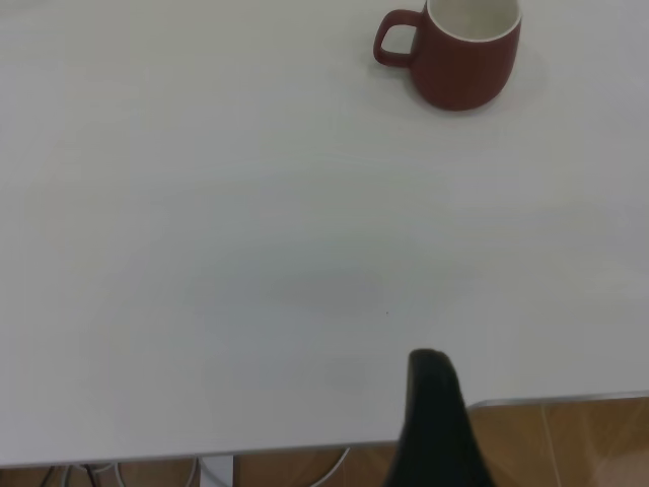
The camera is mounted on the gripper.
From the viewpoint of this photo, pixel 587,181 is 21.6 in away.
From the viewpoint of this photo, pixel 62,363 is 18.7 in away.
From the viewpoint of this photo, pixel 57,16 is 24.9 in away.
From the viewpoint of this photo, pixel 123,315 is 19.3 in away.
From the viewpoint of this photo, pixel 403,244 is 20.5 in away.
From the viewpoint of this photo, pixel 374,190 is 21.4 in away.
